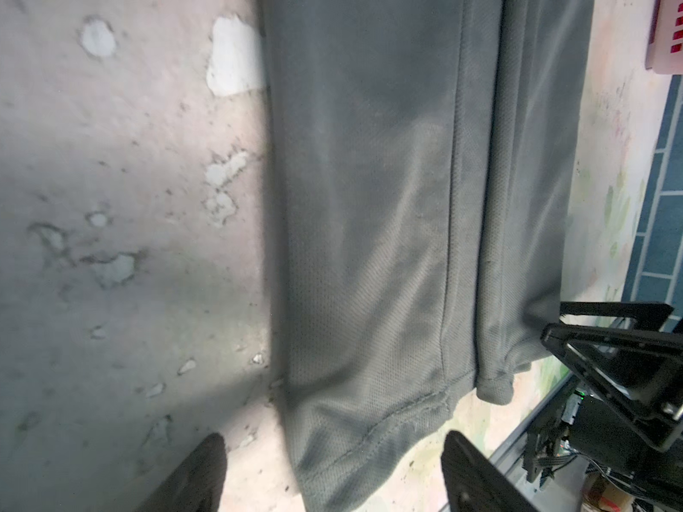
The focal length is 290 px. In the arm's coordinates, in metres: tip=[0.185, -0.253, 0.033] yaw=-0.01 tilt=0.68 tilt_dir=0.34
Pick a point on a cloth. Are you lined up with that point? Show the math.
Cloth: pixel (392, 121)
Going straight down, the gripper lands at: (301, 415)
Offset right in the picture ~ 0.038 m
Offset up in the picture ~ 0.098 m
Picture right, in the arm's axes = (cos(yaw), sin(yaw)) = (cos(-0.01), sin(-0.01)) = (1.000, -0.010)
Picture up, in the arm's axes = (-sin(yaw), cos(yaw)) = (0.010, 1.000)
Move = offset right * picture right + offset up * picture up = 0.038 * (1.000, -0.010) + 0.098 * (0.010, 1.000) = (0.039, 0.098) m
Goal = tip + move = (0.185, -0.253) + (0.039, 0.098) = (0.224, -0.155) m
Length of the move = sqrt(0.039**2 + 0.098**2) = 0.105 m
Lined up (within 0.02 m)? 0.105 >= 0.02, so no
